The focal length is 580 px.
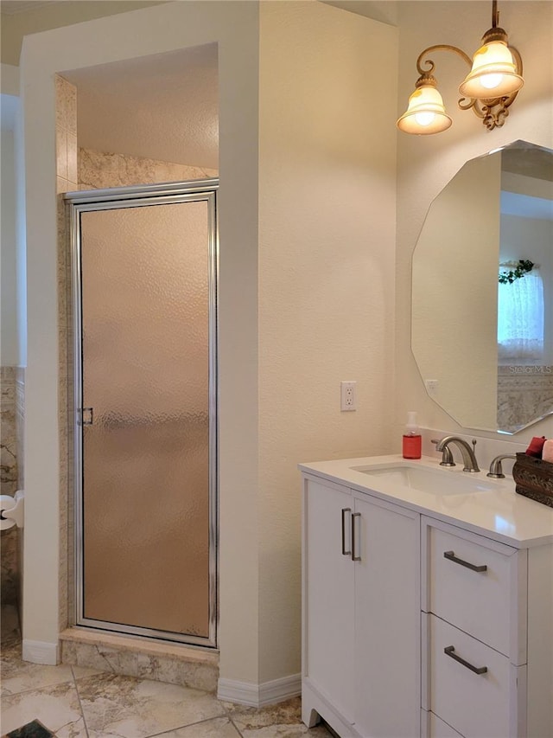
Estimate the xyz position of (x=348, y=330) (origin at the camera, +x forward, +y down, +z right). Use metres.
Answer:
(2.26, -0.15, 0.28)

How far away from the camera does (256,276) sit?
208 cm

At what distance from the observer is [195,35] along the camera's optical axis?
2.20 metres

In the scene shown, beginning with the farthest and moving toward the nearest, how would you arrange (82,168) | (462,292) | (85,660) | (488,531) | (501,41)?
(82,168), (85,660), (462,292), (501,41), (488,531)

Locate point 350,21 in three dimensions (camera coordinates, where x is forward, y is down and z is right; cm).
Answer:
(222, -134, 28)

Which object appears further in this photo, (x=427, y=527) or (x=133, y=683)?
(x=133, y=683)

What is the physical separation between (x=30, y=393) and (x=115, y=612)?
1.00 metres

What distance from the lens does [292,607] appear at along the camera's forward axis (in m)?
2.17

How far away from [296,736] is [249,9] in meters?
2.54

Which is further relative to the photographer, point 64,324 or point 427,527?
point 64,324

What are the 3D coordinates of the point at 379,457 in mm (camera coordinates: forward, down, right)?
(2162, 331, 388)

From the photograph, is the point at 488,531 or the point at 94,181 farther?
the point at 94,181

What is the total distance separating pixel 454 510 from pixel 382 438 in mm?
977

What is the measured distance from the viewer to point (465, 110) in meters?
1.99

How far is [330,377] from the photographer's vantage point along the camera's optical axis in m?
2.23

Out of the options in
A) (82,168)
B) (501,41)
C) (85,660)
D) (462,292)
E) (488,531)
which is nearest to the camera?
(488,531)

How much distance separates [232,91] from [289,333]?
0.91 m

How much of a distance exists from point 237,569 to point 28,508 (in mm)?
984

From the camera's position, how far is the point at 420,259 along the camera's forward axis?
2.21m

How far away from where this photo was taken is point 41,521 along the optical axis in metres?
2.46

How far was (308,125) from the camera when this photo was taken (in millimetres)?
2160

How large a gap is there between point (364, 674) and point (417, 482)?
632 mm

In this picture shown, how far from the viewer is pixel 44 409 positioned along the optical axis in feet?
8.05
